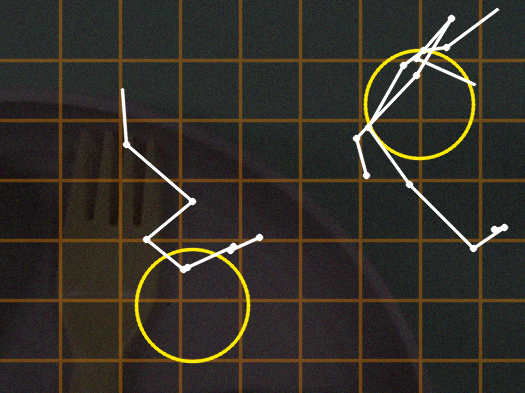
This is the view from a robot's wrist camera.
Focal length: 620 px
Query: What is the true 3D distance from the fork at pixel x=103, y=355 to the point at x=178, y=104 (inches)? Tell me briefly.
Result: Close to 2.7 inches.
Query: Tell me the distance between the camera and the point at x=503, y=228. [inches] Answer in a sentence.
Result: The point at x=503, y=228 sits about 7.0 inches away.
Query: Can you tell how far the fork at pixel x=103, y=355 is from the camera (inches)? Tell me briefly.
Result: 6.0 inches or so.
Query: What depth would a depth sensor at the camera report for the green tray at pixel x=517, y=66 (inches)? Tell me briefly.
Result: About 6.9 inches.
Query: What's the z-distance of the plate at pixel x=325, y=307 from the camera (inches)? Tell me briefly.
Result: Close to 6.5 inches.
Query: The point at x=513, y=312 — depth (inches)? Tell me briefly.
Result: 7.1 inches.
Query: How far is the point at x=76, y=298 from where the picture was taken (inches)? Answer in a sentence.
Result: That's 5.9 inches.
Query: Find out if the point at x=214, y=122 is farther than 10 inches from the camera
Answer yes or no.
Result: no
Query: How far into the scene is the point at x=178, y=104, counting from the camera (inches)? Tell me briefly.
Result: 6.5 inches.
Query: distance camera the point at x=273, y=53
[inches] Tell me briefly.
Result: 6.6 inches.
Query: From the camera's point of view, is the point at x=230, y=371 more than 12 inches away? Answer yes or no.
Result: no
